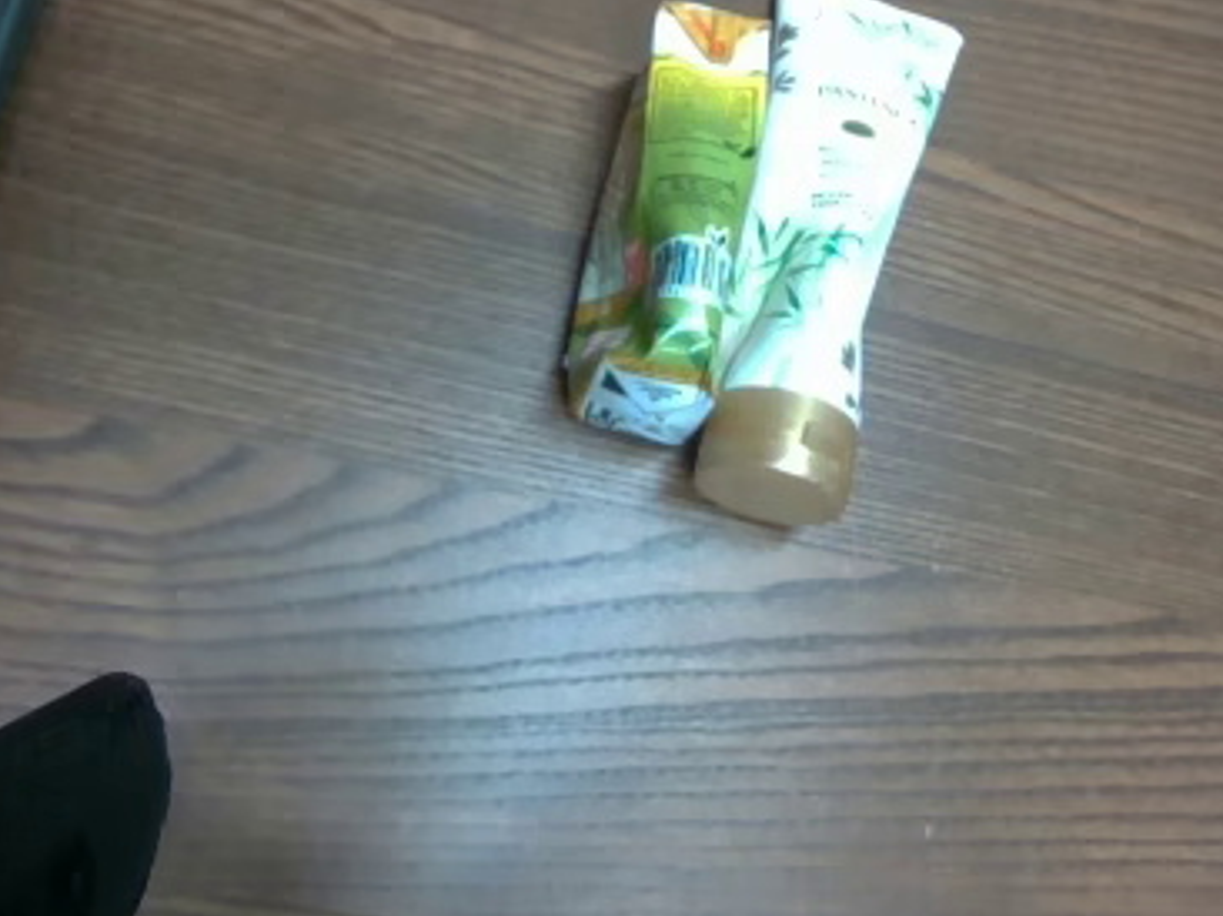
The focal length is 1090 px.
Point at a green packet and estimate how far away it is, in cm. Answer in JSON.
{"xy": [656, 282], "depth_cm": 31.1}
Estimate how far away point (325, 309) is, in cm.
34.2
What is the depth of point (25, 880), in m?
0.08
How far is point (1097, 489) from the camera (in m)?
0.40
